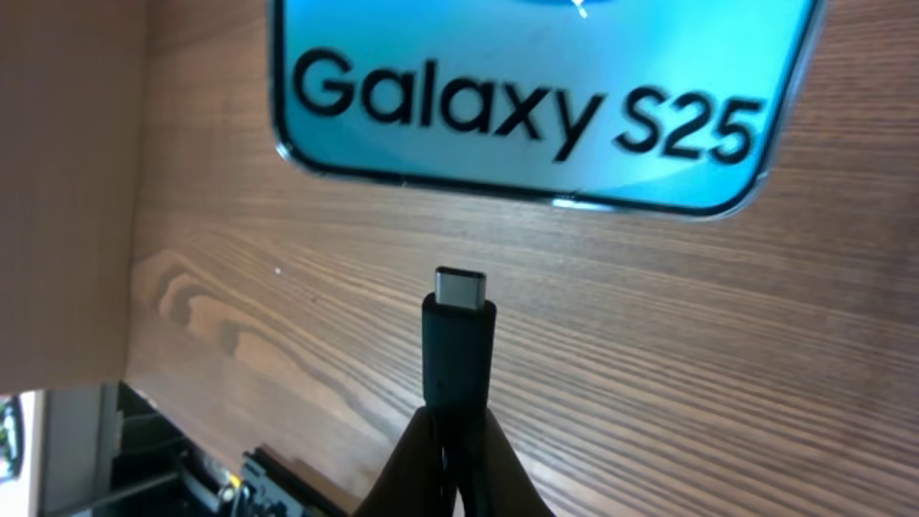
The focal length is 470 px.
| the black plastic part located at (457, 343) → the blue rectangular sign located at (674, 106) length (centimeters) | 5 |
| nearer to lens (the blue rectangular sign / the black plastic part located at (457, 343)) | blue rectangular sign |
